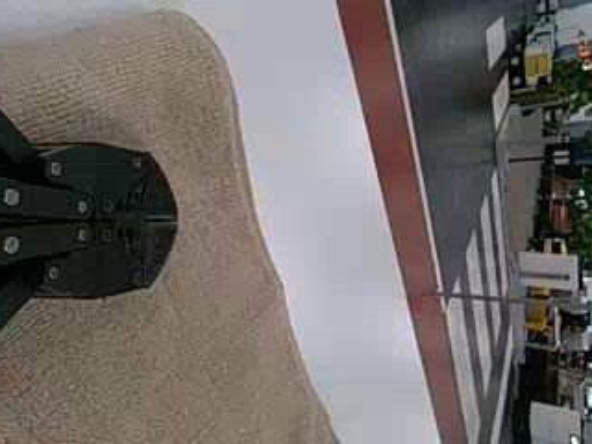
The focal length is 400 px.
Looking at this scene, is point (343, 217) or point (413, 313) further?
point (413, 313)

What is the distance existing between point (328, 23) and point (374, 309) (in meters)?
0.306

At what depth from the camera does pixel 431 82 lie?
3.446 meters

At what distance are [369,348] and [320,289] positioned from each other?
12.5 centimetres

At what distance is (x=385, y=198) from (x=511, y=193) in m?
5.438

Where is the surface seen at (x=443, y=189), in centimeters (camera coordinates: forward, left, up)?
(365.9, -136.6, 30.0)

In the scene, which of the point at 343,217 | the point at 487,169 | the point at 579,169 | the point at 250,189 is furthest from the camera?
the point at 579,169

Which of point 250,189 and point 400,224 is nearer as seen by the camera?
point 250,189

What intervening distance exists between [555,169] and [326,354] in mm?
14015

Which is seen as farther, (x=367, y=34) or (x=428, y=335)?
(x=428, y=335)

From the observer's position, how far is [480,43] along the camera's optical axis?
5248 mm

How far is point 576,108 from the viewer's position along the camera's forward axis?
23.977ft

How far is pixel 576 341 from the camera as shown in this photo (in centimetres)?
875.5

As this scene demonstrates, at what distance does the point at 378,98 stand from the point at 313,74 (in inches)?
89.56

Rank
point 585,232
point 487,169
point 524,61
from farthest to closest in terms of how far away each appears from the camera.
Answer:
point 585,232
point 524,61
point 487,169

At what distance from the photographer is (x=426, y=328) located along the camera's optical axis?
3.190 m

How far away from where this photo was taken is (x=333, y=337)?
386 millimetres

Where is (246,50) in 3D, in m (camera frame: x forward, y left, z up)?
(0.289, 0.035, 0.123)

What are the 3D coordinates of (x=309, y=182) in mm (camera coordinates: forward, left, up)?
(355, -13, 35)

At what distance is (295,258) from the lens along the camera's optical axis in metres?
0.337

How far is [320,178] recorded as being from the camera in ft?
1.209

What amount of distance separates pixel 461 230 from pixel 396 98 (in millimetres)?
2043

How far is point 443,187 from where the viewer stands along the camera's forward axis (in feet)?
12.010
